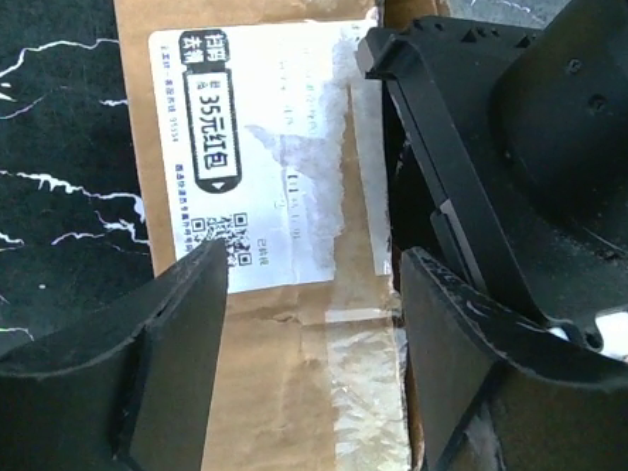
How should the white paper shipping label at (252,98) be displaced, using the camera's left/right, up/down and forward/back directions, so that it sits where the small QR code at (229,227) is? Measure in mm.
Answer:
left 7 millimetres, down 36 millimetres, forward 5 millimetres
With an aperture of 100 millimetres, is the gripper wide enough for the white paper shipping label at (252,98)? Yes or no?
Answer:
yes
